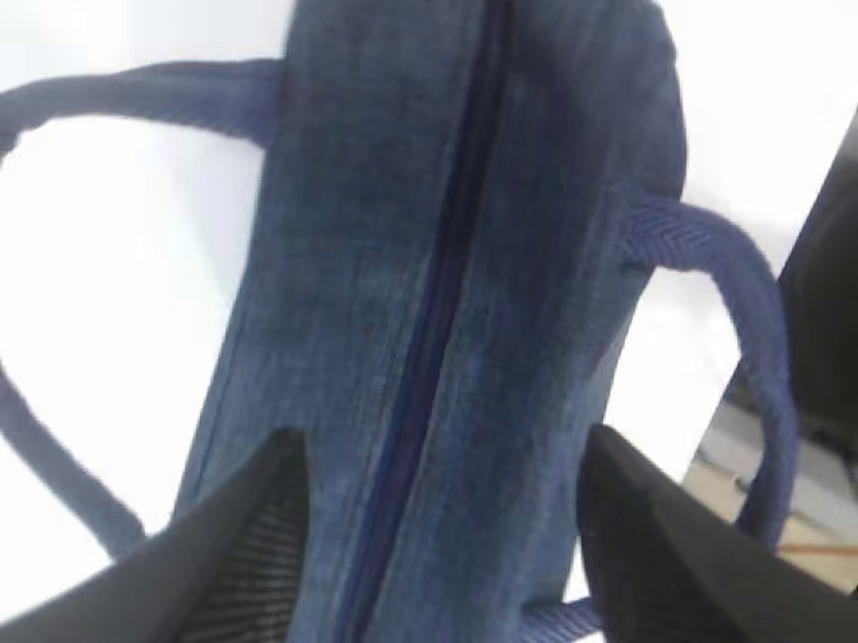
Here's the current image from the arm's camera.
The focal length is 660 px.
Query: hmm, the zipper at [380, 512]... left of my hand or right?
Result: left
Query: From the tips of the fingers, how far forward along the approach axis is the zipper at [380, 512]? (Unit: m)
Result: 0.046
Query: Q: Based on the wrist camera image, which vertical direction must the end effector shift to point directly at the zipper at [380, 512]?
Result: down
